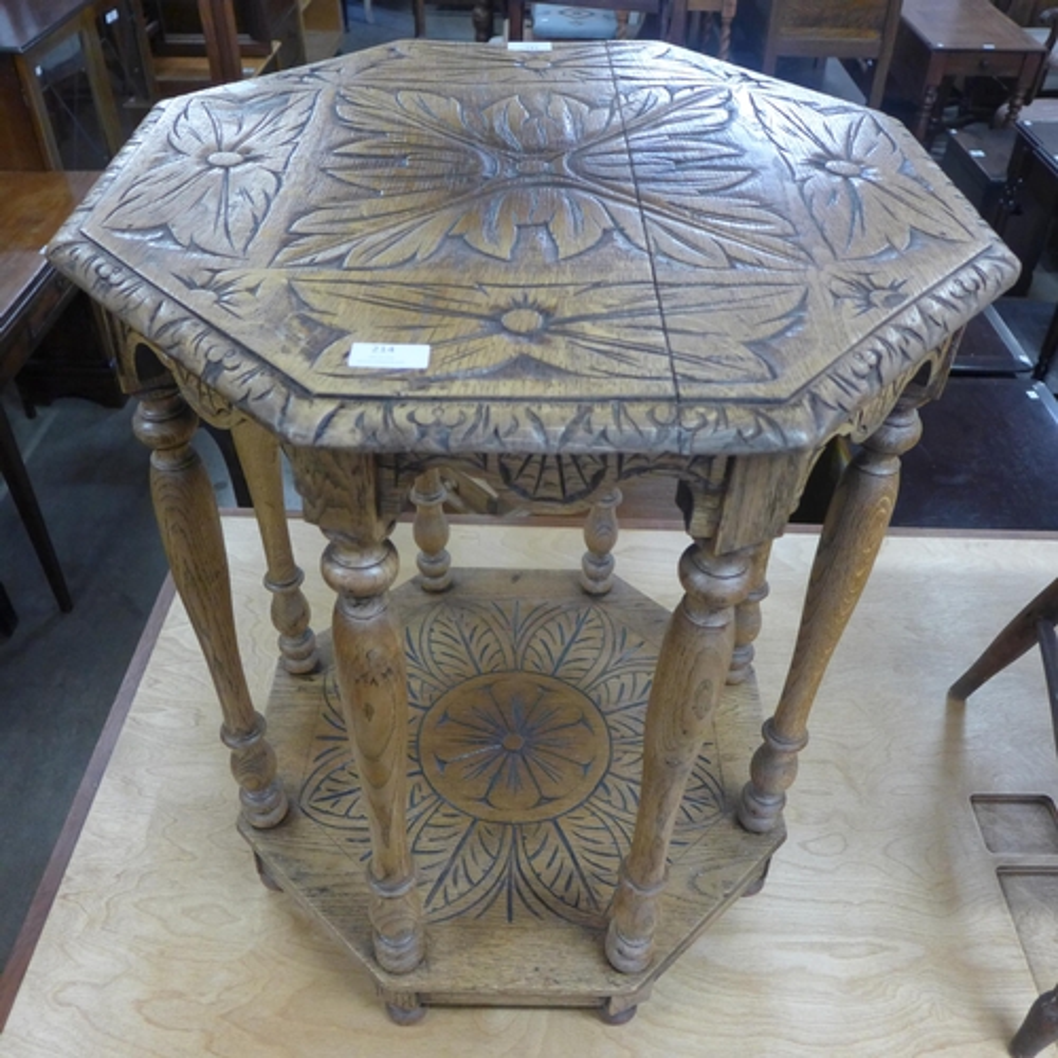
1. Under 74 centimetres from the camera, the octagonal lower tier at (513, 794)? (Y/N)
N
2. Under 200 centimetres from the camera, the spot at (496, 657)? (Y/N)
Y
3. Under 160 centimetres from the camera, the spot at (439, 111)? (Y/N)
Y
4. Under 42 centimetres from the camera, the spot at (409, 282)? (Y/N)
N
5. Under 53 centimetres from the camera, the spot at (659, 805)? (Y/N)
N
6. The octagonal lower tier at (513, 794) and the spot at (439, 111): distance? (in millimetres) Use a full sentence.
The estimated distance from the spot at (439, 111) to the octagonal lower tier at (513, 794) is 590 millimetres.
